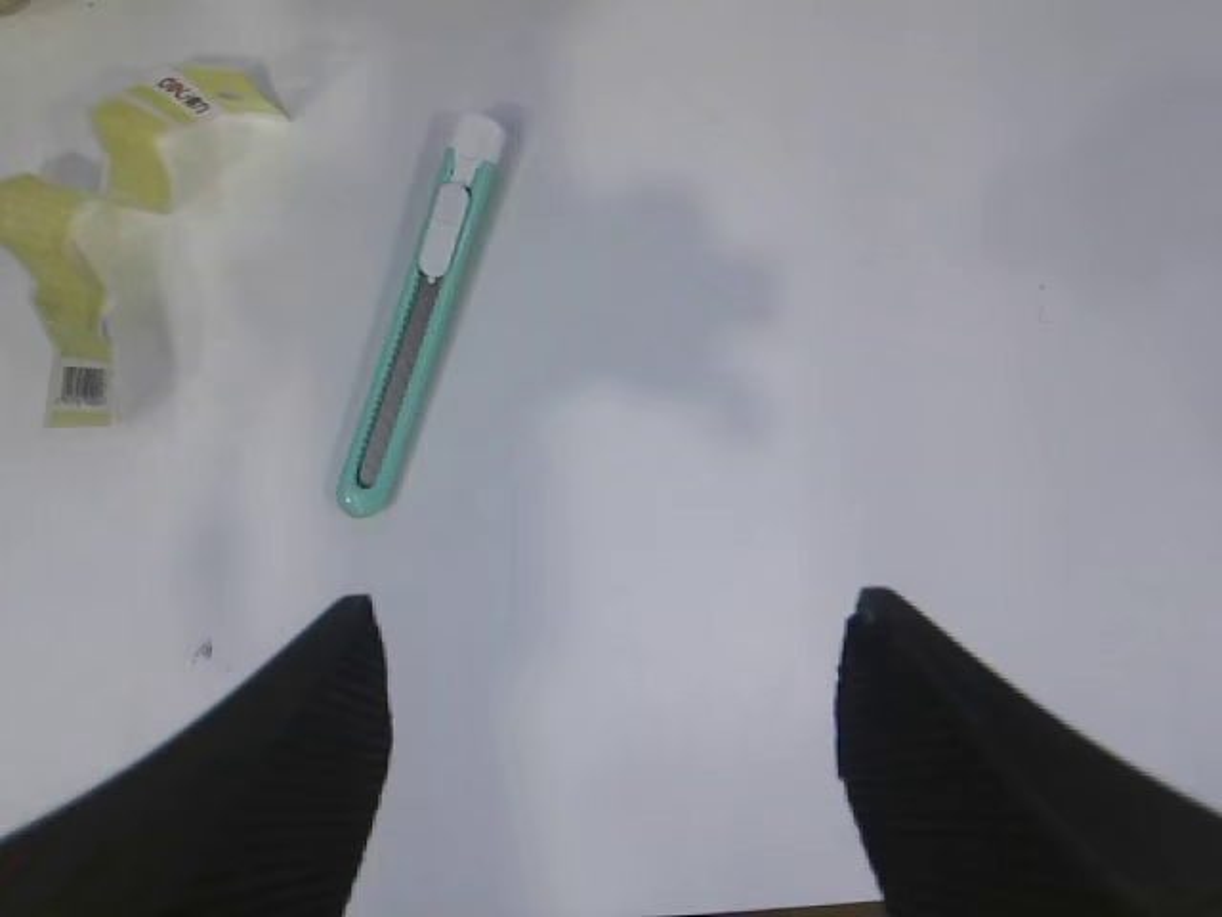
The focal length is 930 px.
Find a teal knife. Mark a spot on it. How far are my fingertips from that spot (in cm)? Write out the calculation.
Where the fingertips would meet: pixel (606, 620), depth ≈ 12.1 cm
Teal knife: pixel (421, 344), depth ≈ 28.4 cm
Forward = object depth - fingertip depth = 28.4 - 12.1 = 16.3 cm
Right of the fingertips ≈ -5.8 cm
Down from the fingertips ≈ -4.9 cm
Total distance = √(forward² + right² + down²) = √(16.3² + (-5.8)² + (-4.9)²) = 18.0 cm
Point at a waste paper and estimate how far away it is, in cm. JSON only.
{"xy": [69, 293], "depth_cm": 27.7}
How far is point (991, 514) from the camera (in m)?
0.288
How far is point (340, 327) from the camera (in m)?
0.293
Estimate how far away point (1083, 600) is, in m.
0.288
